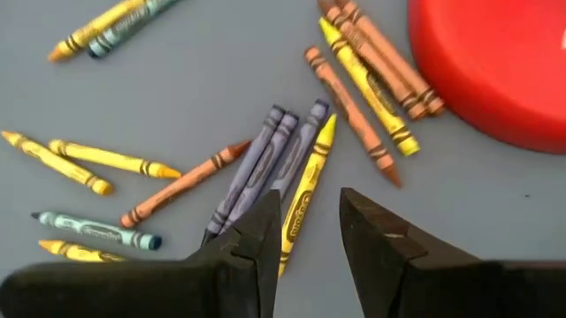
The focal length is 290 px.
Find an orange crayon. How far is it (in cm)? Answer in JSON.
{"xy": [223, 158], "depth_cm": 16.4}
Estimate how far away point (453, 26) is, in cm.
13.4
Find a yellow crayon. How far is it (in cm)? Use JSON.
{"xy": [323, 144], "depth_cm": 15.5}
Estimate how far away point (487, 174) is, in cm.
14.6
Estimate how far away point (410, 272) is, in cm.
5.9
